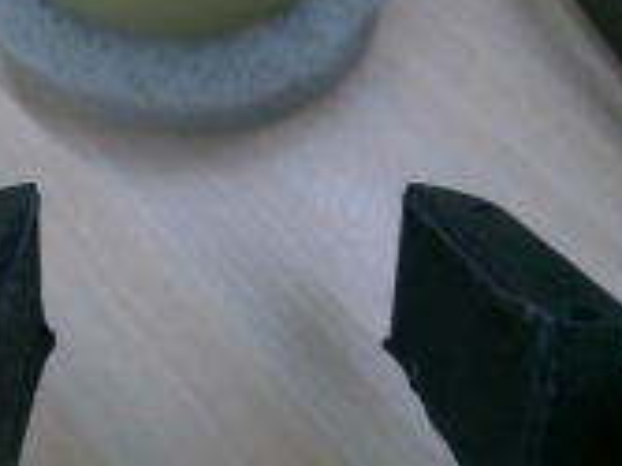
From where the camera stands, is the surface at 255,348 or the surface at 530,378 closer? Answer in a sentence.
The surface at 530,378 is closest.
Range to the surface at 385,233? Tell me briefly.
Depth: 153mm.
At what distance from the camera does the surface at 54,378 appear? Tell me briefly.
144mm.
